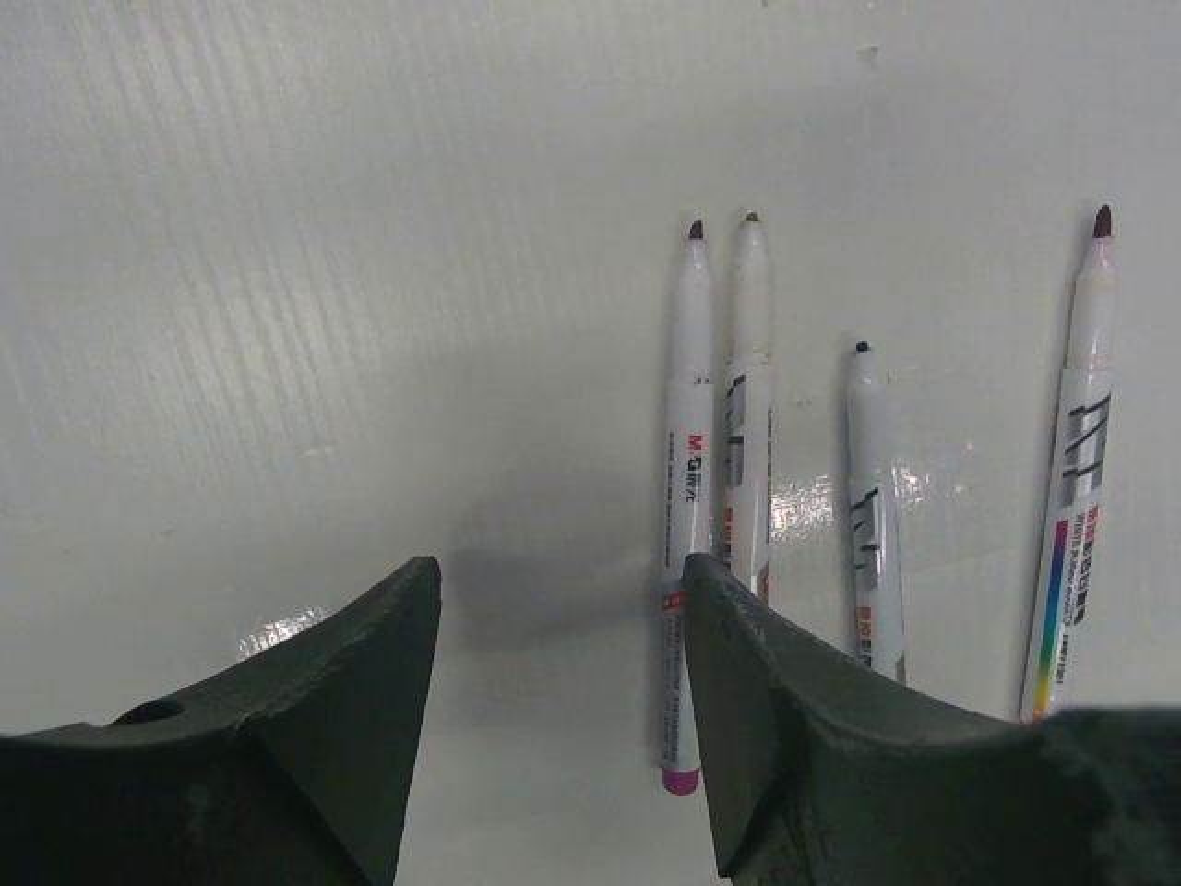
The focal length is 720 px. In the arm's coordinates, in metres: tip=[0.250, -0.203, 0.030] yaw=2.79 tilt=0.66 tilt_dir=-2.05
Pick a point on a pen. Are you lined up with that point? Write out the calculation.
Pen: pixel (1084, 395)
Spot straight below the gripper: (556, 548)
Offset right in the picture ≈ 0.121 m
Offset up in the picture ≈ 0.034 m
Picture right, in the arm's axes = (cos(yaw), sin(yaw)) = (cos(2.79), sin(2.79)) = (-0.939, 0.344)
Picture up, in the arm's axes = (-sin(yaw), cos(yaw)) = (-0.344, -0.939)
Move = offset right × picture right + offset up × picture up = 0.121 × (-0.939, 0.344) + 0.034 × (-0.344, -0.939) = (-0.125, 0.010) m
Goal = tip + move = (0.250, -0.203) + (-0.125, 0.010) = (0.125, -0.193) m
Distance to move = √((-0.125)² + 0.010²) = 0.125 m
Lined up (within 0.02 m)? 0.125 ≥ 0.02, so no
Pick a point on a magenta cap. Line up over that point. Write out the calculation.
Magenta cap: pixel (678, 783)
Spot straight below the gripper: (556, 548)
Offset right in the picture ≈ 0.029 m
Offset up in the picture ≈ -0.060 m
Picture right, in the arm's axes = (cos(yaw), sin(yaw)) = (cos(2.79), sin(2.79)) = (-0.939, 0.344)
Picture up, in the arm's axes = (-sin(yaw), cos(yaw)) = (-0.344, -0.939)
Move = offset right × picture right + offset up × picture up = 0.029 × (-0.939, 0.344) + (-0.060) × (-0.344, -0.939) = (-0.007, 0.066) m
Goal = tip + move = (0.250, -0.203) + (-0.007, 0.066) = (0.243, -0.137) m
Distance to move = √((-0.007)² + 0.066²) = 0.066 m
Already lined up (within 0.02 m)? 0.066 ≥ 0.02, so no
